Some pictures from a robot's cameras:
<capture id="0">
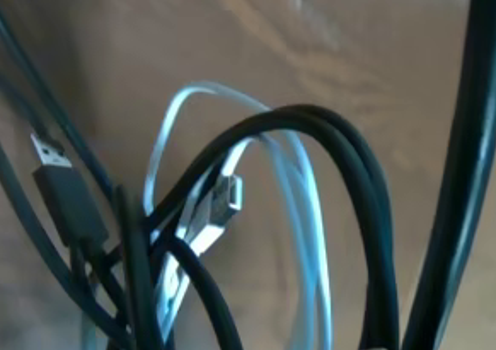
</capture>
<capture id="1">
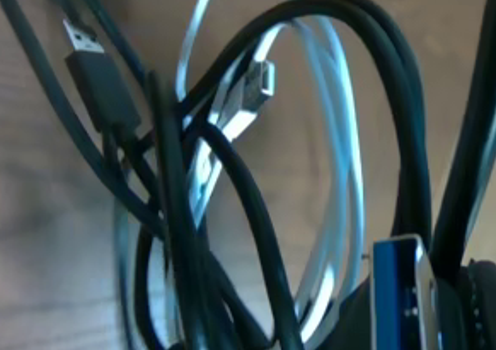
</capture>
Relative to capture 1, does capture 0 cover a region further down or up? Up
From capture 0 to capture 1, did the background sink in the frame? No
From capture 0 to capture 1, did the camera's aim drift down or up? Down
